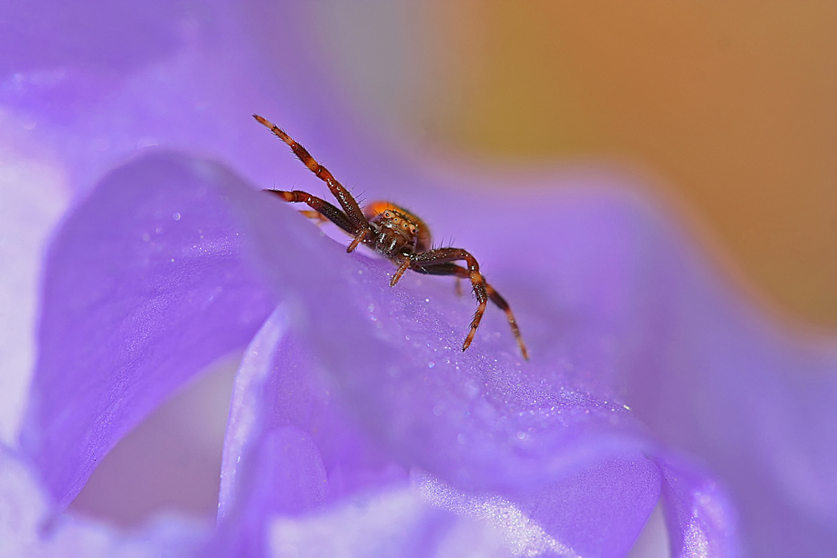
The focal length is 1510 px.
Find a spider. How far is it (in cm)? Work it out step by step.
Location: (393, 235)
Opposite edges: (253, 115), (526, 350)
Span in pixels = sqrt((526 - 253)**2 + (350 - 115)**2) = 360 px
Actual span ~ 1.3 cm
Distance from the camera = focal length * actual span / span in pixels = 1510 * 1.3 / 360 = 5.5 cm
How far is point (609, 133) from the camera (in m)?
0.072
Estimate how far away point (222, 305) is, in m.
0.044
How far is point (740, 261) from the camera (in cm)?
6.8
